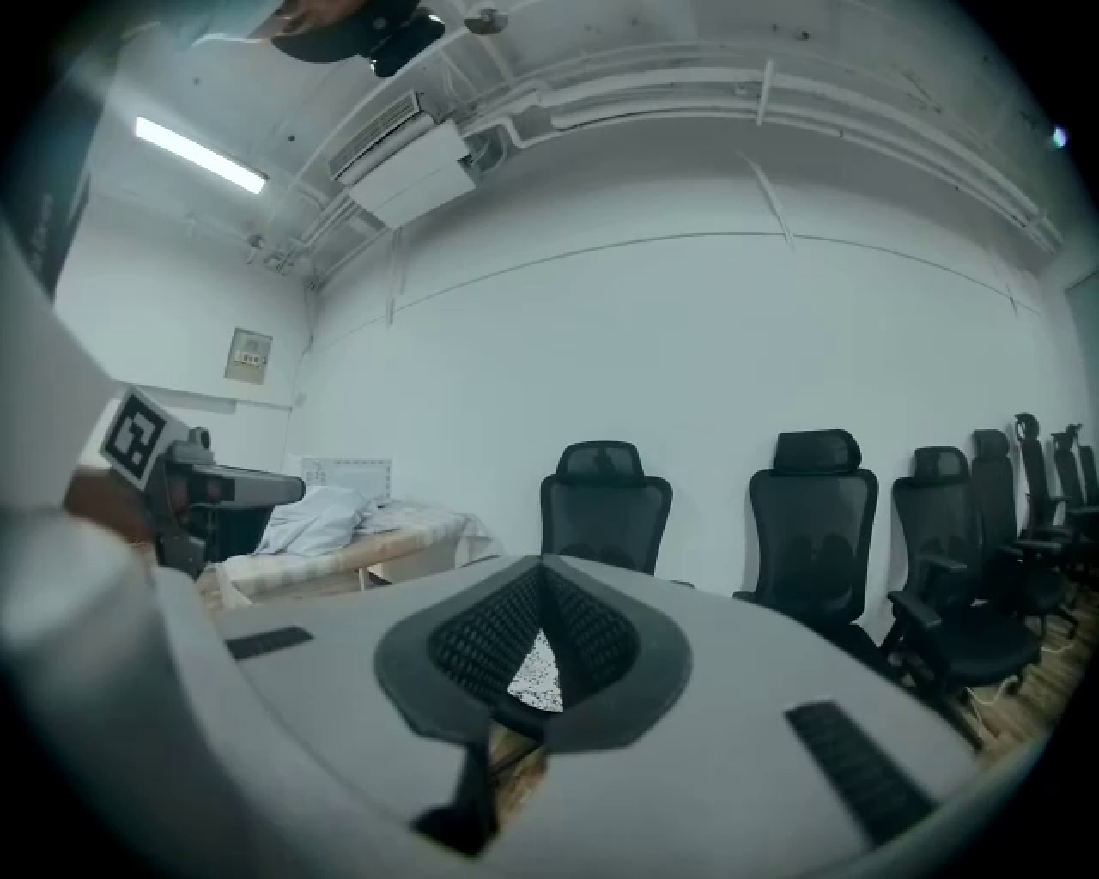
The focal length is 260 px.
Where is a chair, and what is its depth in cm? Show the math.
Location: (607, 503)
Endpoints: (542, 488), (668, 514)
Apparent size = √((668 - 542)² + (514 - 488)²) = 129 px
True size ≈ 50.5 cm
Depth = focal length · true size / apparent size = 260 · 50.5 / 129 = 101.8 cm
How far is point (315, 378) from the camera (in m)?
2.23
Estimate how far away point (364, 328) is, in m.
1.89
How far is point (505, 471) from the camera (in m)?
1.24
